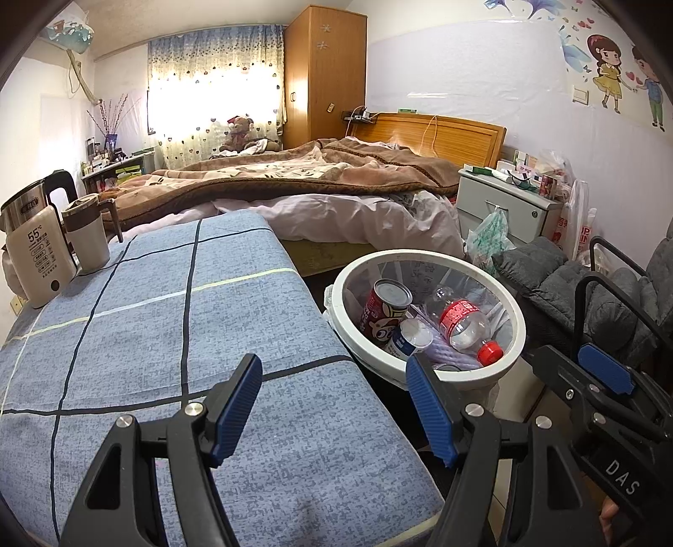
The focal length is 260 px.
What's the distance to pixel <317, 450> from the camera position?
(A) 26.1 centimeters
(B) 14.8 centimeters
(B)
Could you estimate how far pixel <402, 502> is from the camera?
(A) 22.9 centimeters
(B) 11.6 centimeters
(B)
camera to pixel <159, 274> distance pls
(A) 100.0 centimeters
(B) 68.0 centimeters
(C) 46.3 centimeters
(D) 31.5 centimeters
(D)
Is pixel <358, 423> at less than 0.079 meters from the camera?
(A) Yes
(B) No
(B)
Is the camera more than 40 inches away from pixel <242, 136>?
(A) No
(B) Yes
(B)
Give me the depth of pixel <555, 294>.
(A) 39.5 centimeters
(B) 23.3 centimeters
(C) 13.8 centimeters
(A)
